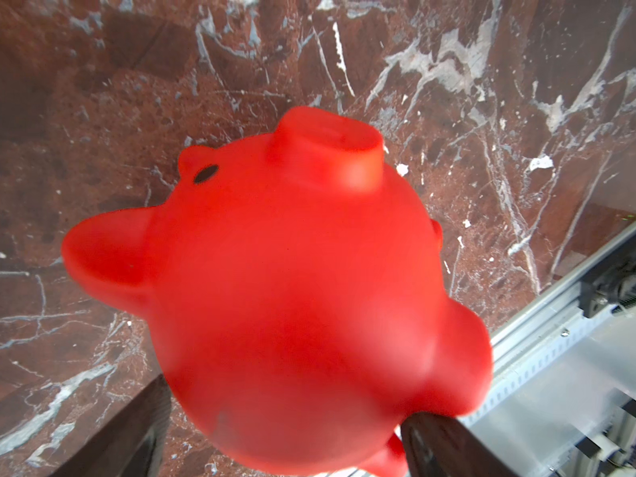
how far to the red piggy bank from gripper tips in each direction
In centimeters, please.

0.1 centimetres left / 5.3 centimetres up / 1.1 centimetres back

